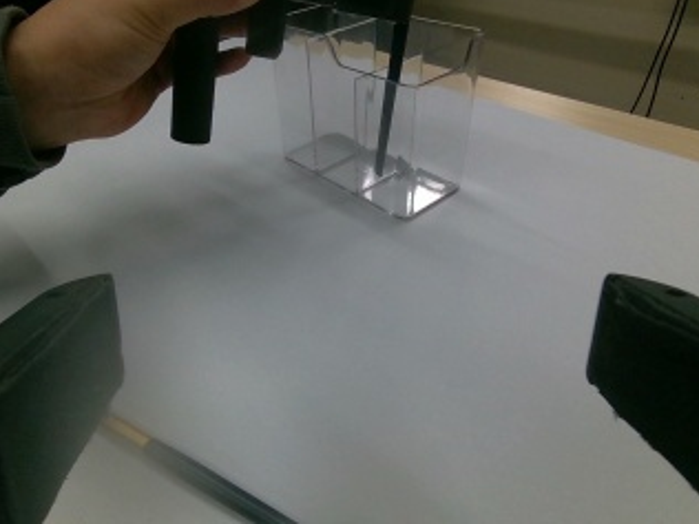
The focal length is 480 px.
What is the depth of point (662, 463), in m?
0.17
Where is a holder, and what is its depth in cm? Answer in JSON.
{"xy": [372, 124], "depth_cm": 28.0}
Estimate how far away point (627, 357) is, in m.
0.08
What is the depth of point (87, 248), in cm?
30.3
